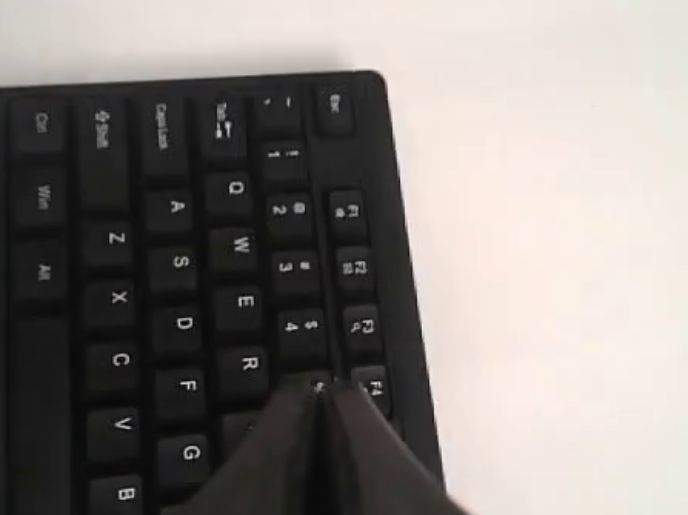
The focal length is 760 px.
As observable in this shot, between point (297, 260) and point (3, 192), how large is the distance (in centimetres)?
9.3

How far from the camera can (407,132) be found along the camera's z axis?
273 mm

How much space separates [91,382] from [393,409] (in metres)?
0.09

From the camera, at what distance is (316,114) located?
0.25m

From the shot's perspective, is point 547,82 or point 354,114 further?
point 547,82

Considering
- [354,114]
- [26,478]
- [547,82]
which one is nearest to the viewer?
[26,478]

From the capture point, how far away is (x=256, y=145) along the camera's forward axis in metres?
0.25

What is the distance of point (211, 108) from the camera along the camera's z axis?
245 mm

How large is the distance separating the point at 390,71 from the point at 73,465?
17.1cm

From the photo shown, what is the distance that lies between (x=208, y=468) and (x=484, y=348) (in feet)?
0.33

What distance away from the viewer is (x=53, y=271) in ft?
0.73

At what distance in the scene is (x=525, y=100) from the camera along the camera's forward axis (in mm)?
284

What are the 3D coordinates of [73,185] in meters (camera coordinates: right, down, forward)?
(-0.084, -0.022, 0.233)

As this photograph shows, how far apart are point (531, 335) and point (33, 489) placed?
0.534 ft

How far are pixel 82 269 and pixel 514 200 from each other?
14.9cm

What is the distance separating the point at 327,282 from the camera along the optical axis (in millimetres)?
237

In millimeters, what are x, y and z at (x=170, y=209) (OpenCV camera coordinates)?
(-54, -15, 234)

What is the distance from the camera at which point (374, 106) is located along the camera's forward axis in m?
0.26

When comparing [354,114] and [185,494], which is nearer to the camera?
[185,494]

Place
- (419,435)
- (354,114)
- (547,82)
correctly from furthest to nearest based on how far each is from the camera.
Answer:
(547,82)
(354,114)
(419,435)

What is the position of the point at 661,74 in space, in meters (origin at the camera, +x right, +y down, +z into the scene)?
(0.120, -0.069, 0.297)

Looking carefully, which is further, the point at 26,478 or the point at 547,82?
the point at 547,82

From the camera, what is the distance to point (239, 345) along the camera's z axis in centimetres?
22.7
